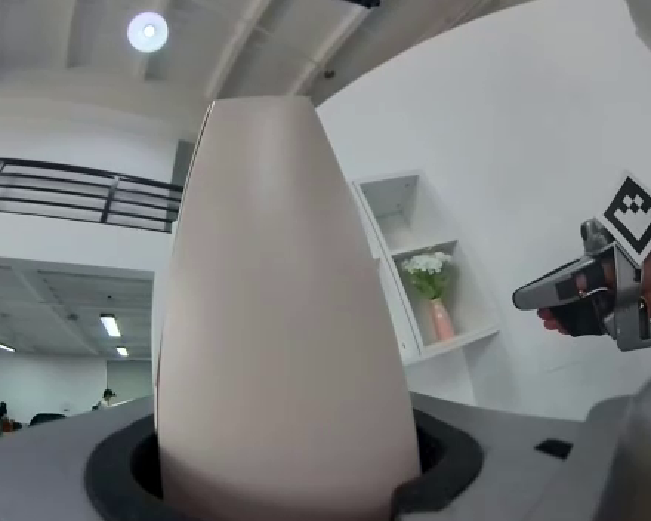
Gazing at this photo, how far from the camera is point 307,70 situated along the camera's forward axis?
3908 mm

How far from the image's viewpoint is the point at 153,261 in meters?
1.775

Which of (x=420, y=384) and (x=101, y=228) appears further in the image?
(x=101, y=228)

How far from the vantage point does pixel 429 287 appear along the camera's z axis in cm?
68.8

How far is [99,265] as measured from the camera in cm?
138.8

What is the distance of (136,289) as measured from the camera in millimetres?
2190

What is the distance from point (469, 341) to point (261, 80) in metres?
5.360

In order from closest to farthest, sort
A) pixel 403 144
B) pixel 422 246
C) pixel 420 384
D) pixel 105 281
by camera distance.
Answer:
pixel 422 246
pixel 420 384
pixel 403 144
pixel 105 281

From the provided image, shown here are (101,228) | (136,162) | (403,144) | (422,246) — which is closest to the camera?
(422,246)

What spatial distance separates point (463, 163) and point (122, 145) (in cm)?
399.7

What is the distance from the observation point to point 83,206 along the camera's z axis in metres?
1.550

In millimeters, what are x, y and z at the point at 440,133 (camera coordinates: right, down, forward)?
(602, -646, 1039)

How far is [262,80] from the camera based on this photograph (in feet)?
12.523

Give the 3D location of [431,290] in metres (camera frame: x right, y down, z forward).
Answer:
(0.337, 0.092, 0.688)

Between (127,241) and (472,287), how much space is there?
264.8 centimetres

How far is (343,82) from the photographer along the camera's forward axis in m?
3.945

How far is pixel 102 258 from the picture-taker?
4.712 ft

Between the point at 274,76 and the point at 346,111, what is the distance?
3.595m

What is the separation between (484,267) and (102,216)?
3.166 metres

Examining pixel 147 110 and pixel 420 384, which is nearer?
pixel 420 384

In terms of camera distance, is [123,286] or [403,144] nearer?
[403,144]

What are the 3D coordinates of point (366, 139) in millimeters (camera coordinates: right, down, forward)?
(291, -813, 1435)

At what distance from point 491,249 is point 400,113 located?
38.92 inches
